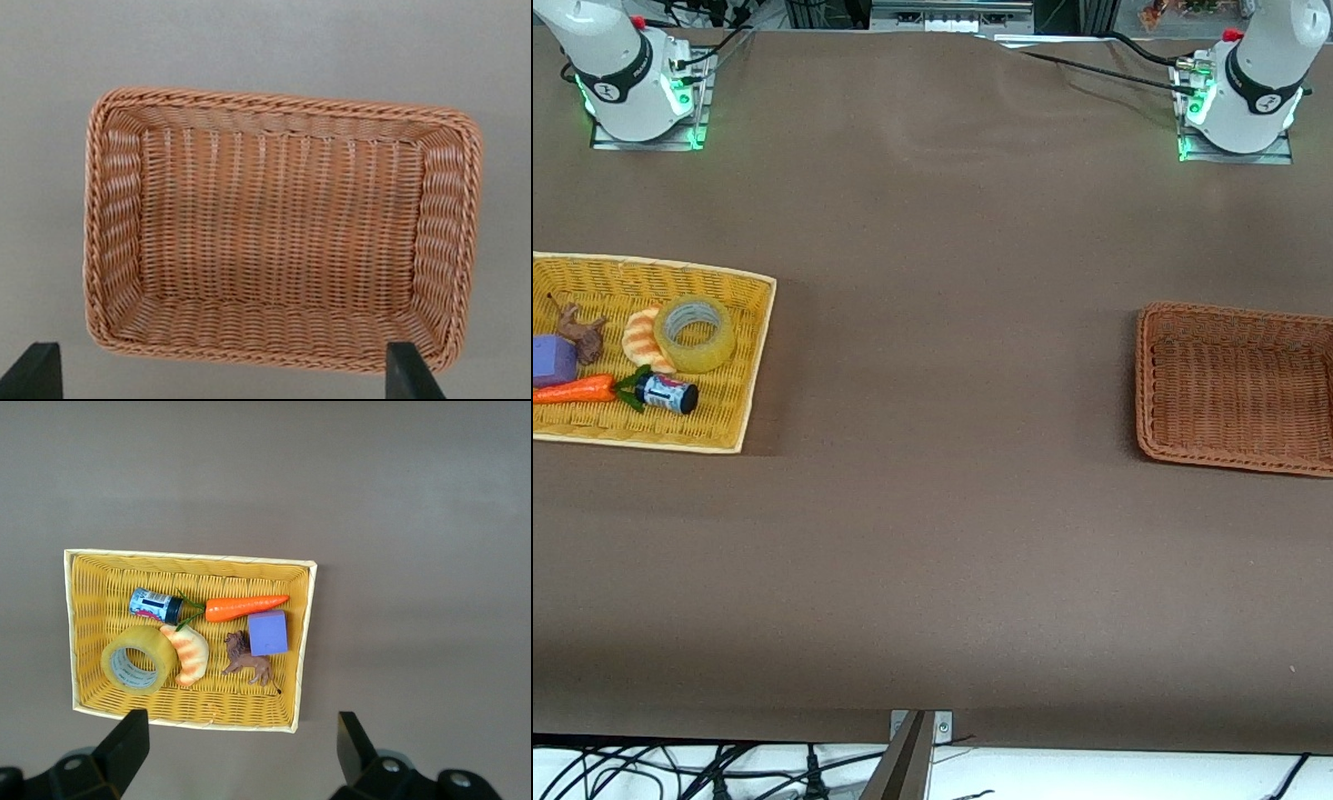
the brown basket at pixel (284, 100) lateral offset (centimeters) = 3.1 to the right
